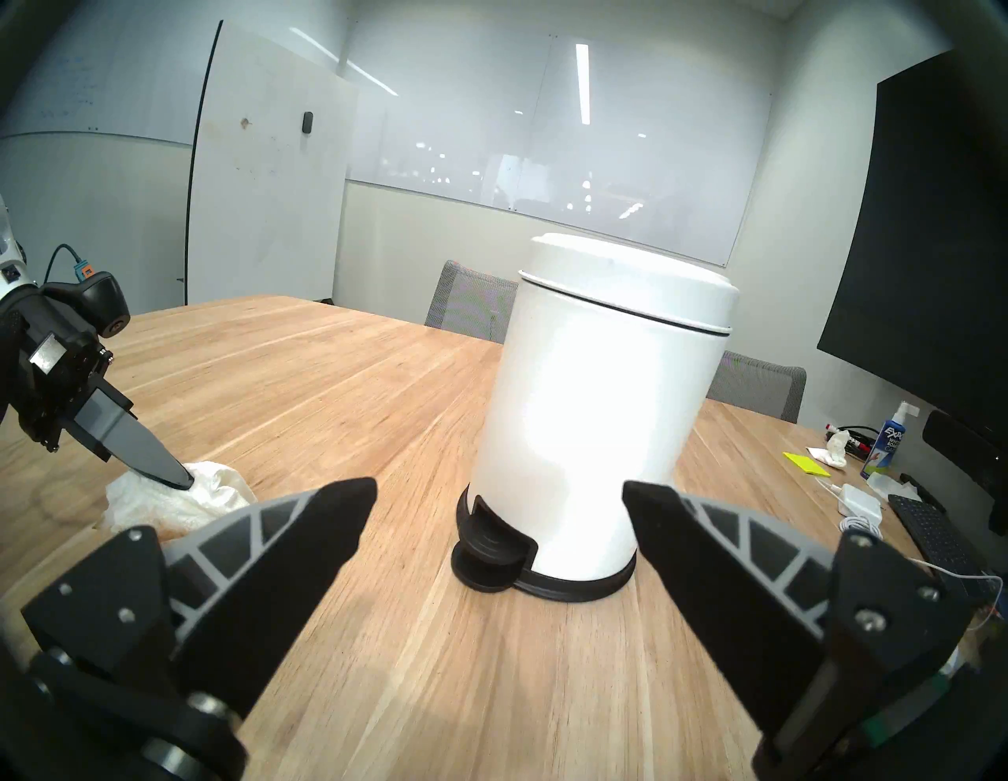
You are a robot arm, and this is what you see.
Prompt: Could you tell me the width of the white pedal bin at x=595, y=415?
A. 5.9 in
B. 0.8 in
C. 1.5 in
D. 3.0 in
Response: A

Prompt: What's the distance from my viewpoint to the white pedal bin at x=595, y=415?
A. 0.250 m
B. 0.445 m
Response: A

